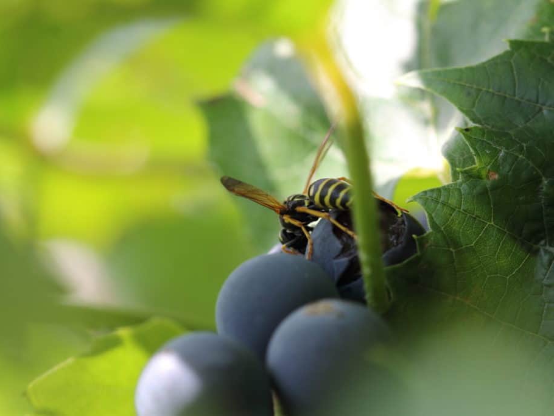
If I'm looking through this camera, how far away is the grape near (267, 296) (metres)? A rough figure will do.
0.13 m
How much farther away does the surface at (417, 150) sit than the surface at (322, 208) (metres)? A rough figure will do.
0.04 m
For the surface at (364, 6) and the insect near (304, 204), whose distance to the camera is larger?
the surface at (364, 6)
what is distance of the surface at (522, 147) to the camera
In metres, please. A rough figure will do.
0.14 m
